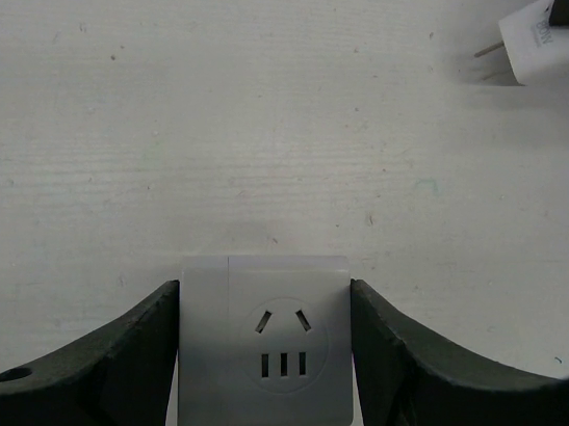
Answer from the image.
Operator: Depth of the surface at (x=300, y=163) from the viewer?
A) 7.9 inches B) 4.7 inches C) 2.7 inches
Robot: A) 7.9 inches
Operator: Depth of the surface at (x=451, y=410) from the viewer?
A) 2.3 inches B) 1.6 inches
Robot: A) 2.3 inches
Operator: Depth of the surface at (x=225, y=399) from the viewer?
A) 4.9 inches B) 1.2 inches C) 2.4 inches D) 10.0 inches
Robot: A) 4.9 inches
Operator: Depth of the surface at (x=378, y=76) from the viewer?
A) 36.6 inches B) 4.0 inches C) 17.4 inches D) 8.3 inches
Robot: D) 8.3 inches
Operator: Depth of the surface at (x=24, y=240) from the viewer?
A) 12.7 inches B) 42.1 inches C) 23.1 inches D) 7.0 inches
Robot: D) 7.0 inches
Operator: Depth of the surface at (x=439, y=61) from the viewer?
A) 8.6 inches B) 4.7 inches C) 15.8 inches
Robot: A) 8.6 inches
